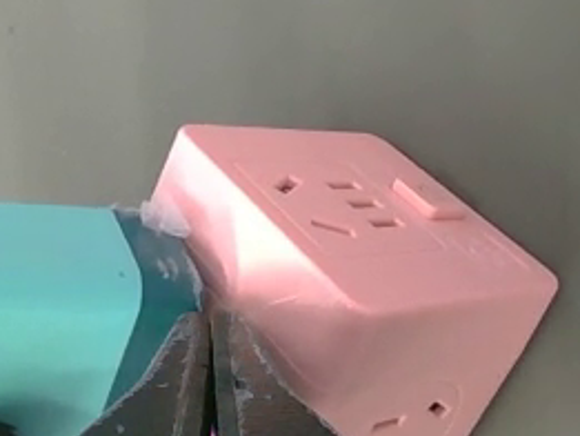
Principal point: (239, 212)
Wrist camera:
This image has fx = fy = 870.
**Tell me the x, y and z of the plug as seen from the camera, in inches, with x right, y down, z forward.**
(-1.4, 0.6, 5.4)

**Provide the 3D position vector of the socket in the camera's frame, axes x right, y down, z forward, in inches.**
(0.9, 0.4, 5.8)

